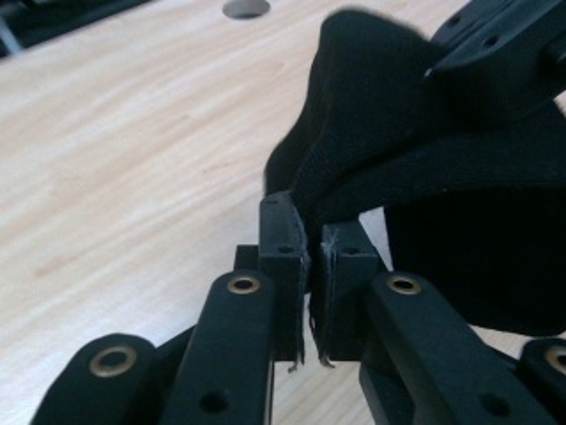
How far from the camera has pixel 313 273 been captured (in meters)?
0.09

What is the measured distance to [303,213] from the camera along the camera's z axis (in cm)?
9.2

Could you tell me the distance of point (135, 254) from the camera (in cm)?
22.1

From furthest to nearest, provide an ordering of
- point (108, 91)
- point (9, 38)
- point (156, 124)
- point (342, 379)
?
point (9, 38), point (108, 91), point (156, 124), point (342, 379)

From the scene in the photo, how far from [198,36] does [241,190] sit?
202 millimetres

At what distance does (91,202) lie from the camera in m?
0.24

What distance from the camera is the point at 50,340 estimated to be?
191mm

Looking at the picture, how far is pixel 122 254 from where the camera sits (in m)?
0.22

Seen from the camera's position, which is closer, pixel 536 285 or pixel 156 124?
pixel 536 285

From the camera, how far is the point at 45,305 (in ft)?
0.66

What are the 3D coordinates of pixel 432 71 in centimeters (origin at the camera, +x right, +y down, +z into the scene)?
(3.6, -3.4, 9.4)

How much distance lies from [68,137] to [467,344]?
304 mm

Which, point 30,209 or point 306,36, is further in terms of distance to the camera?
point 306,36

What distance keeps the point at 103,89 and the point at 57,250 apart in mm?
160

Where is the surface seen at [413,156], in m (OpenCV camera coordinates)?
(0.032, -0.014, 0.097)

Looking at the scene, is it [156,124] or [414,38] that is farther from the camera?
[156,124]

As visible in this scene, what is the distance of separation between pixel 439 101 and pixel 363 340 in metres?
0.06

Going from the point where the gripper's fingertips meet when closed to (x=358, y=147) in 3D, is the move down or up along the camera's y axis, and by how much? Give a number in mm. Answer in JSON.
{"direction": "up", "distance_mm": 24}

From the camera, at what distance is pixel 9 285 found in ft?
0.69

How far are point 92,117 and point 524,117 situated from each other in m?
0.29

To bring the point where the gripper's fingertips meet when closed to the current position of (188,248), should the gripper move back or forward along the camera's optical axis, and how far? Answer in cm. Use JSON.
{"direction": "forward", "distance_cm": 10.9}

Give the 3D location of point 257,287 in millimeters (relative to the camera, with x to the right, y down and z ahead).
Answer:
(-5, 14, 72)

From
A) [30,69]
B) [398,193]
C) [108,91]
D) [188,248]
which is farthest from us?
[30,69]

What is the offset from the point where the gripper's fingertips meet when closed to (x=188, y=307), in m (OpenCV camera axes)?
(-0.055, 0.043, 0.088)

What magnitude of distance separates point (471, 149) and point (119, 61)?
34.1cm

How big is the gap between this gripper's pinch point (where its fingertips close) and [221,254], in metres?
0.12

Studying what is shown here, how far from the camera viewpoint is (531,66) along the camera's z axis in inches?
3.29
